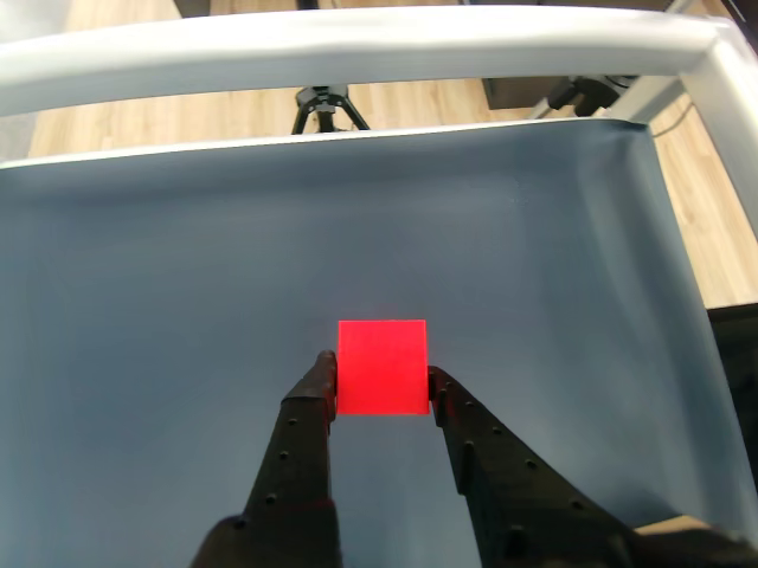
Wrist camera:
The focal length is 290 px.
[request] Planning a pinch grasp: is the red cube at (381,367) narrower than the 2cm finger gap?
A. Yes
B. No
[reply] B
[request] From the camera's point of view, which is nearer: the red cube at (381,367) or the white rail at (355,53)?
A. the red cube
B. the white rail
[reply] A
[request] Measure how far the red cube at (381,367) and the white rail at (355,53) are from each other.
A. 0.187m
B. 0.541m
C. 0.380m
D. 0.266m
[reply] A
